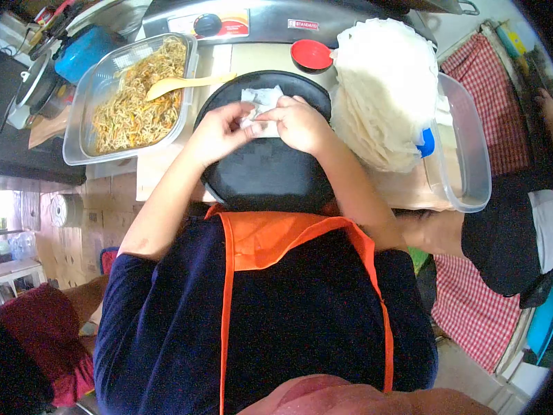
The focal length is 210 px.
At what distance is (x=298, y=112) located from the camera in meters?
0.30

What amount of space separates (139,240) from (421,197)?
1.839 ft

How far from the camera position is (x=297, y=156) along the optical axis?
1.277 feet

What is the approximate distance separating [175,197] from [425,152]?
1.474 ft

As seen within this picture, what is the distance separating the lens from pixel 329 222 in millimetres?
248

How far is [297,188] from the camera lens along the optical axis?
399 mm

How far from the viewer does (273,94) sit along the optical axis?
0.36 m

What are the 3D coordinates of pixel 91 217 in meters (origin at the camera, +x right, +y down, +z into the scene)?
(-1.134, 0.053, 0.944)

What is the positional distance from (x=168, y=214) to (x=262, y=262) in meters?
0.15

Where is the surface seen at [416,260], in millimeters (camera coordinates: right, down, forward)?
(876, 322, 1093)

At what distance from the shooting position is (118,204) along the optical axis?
3.226 feet

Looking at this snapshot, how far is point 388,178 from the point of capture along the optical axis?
0.39m

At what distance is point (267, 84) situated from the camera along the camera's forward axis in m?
0.38

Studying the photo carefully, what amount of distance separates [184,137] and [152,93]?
11.2cm

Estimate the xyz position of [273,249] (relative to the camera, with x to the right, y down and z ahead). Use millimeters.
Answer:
(-4, 51, 260)

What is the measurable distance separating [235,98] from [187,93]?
9.7 cm

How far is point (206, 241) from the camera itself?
308 mm
